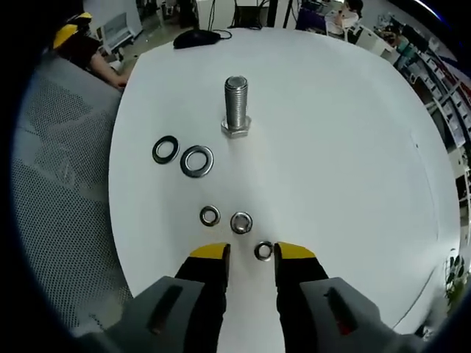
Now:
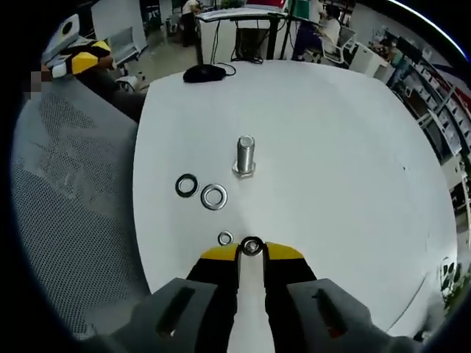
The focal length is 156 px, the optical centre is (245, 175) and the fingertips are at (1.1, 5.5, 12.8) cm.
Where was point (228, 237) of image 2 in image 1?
[213, 213]
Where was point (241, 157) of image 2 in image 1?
[230, 104]
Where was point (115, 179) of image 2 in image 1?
[99, 156]
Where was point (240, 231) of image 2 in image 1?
[228, 206]
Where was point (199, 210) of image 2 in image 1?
[178, 179]
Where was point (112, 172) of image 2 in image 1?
[97, 151]
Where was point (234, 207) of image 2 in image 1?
[221, 173]
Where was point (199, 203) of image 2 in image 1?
[179, 169]
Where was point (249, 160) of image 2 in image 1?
[242, 110]
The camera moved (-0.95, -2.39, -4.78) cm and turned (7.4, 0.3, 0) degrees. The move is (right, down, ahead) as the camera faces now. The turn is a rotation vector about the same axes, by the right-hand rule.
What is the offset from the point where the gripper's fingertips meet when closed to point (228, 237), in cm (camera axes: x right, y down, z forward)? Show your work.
Match in image 1: (213, 213)
Lens distortion: small
Corrected for the turn = (213, 213) rotated by (-7.4, -0.3, 0) degrees = (211, 235)
Parallax in x = 211 - 228 = -17 px
Pixels from centre = 211 - 245 = -34 px
Depth = (focal length × move right - pixels from centre × move ahead) / parallax = (156 × (-0.95) - (-34) × (-4.78)) / (-17) = (-148.2 - 162.52) / (-17) = -310.72 / (-17) = 18.3 cm
Right of the camera ≈ -2.2 cm
Down from the camera ≈ 7.7 cm
Offset = (right, down, depth) - fingertips = (-2.2, 7.7, 18.3) - (1.1, 5.5, 12.8) = (-3.3, 2.2, 5.5) cm
Between the fingers? no
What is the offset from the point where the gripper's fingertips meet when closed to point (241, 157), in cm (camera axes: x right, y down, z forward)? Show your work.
Match in image 1: (230, 104)
Lens distortion: too large to triangulate
Depth ≈ 18.6 cm
Right of the camera ≈ -0.6 cm
Down from the camera ≈ -2.3 cm
Offset = (right, down, depth) - fingertips = (-0.6, -2.3, 18.6) - (1.1, 5.5, 12.8) = (-1.7, -7.8, 5.8) cm
Between the fingers? no
